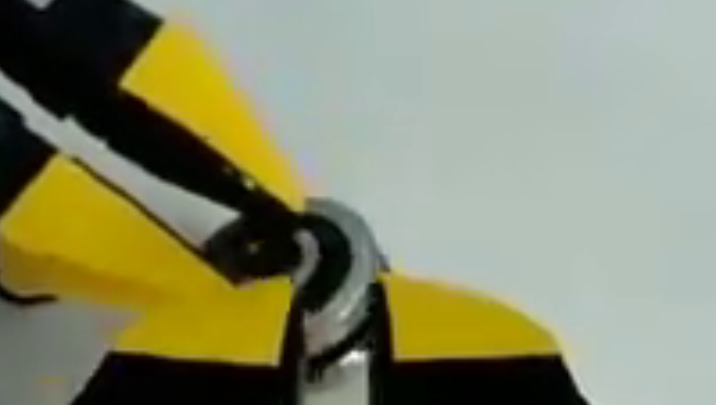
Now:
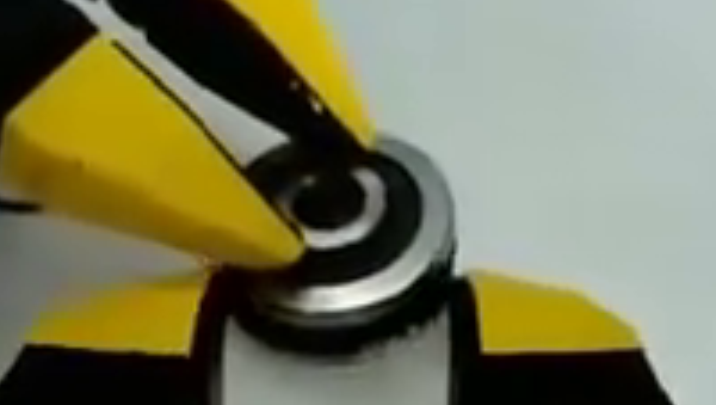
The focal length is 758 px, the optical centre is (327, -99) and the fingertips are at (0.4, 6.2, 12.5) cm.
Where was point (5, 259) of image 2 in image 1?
[32, 343]
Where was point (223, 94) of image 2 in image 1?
[179, 184]
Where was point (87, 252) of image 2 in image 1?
[101, 327]
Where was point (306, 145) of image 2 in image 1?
[251, 217]
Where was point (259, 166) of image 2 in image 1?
[216, 240]
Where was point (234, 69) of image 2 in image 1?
[181, 163]
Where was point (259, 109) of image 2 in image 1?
[210, 192]
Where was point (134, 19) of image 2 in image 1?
[96, 131]
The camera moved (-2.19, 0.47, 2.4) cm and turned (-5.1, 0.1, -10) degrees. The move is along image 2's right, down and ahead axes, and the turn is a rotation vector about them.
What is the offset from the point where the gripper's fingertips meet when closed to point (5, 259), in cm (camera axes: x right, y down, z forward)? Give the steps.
Match in image 1: (32, 343)
Lens distortion: too large to triangulate
Estimated depth ≈ 13.9 cm
Right of the camera ≈ -6.9 cm
Down from the camera ≈ 7.7 cm
From the fingertips = (right, down, depth) - fingertips = (-6.9, 7.7, 13.9) - (0.4, 6.2, 12.5) = (-7.3, 1.5, 1.4) cm
Is that point where the fingertips would close? no
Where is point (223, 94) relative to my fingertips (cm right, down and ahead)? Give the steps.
Match in image 1: (179, 184)
Lens distortion: too large to triangulate
Estimated depth ≈ 13.6 cm
Right of the camera = (x - centre x) * depth / focal length = (223 - 327) * 13.6 / 758 = -1.9 cm
Down from the camera = (y - centre y) * depth / focal length = (94 - (-99)) * 13.6 / 758 = 3.5 cm
From the fingertips = (right, down, depth) - fingertips = (-1.9, 3.5, 13.6) - (0.4, 6.2, 12.5) = (-2.3, -2.7, 1.1) cm
Is that point where the fingertips would close? no
